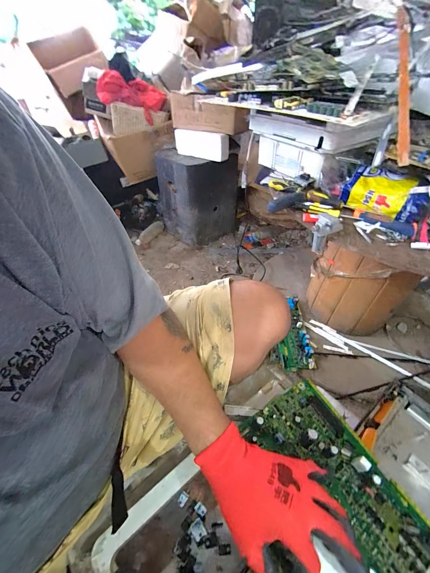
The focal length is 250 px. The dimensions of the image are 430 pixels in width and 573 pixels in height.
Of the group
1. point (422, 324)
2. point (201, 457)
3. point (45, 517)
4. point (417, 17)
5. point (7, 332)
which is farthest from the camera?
point (422, 324)

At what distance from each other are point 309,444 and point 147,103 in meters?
1.391

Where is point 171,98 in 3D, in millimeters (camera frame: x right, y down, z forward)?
(-182, -790, 1058)

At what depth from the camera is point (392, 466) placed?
0.367m

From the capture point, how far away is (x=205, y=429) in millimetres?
287

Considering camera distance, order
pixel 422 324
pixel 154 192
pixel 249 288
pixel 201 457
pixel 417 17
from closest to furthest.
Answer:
1. pixel 201 457
2. pixel 249 288
3. pixel 417 17
4. pixel 422 324
5. pixel 154 192

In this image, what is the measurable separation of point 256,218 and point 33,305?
4.600 ft

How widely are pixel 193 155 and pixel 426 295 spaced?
3.765 feet

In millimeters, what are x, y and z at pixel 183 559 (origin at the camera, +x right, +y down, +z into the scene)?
(-39, 333, 307)

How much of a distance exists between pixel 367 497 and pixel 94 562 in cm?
34.7

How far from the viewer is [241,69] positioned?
68.5 centimetres

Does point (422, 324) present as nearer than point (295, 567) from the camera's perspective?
No

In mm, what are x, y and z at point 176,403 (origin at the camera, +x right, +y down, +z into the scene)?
(-47, 141, 302)

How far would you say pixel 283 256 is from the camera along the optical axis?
1236mm

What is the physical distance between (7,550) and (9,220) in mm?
268

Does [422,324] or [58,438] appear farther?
[422,324]

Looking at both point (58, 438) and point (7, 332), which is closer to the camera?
point (7, 332)

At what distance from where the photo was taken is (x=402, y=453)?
1.241 ft

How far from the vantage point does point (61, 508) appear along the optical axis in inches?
9.52

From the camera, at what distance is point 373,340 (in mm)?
868

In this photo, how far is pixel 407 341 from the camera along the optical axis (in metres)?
0.872

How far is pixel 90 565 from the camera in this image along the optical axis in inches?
12.29

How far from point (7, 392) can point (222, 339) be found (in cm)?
24.2
